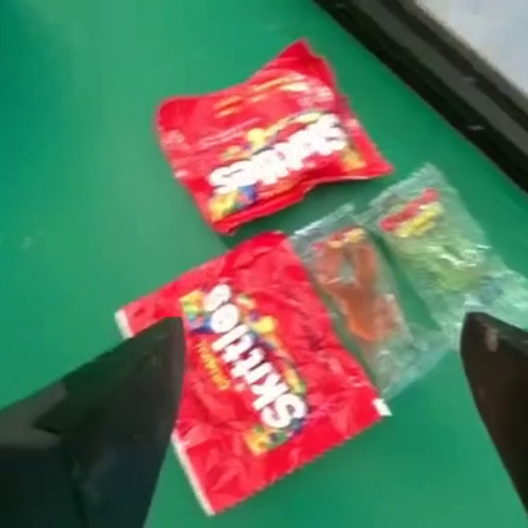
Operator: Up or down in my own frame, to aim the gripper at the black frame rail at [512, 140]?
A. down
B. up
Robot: B
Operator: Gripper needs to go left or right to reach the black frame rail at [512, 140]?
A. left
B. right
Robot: B
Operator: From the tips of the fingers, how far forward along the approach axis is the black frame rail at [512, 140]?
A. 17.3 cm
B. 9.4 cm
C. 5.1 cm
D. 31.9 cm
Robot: B
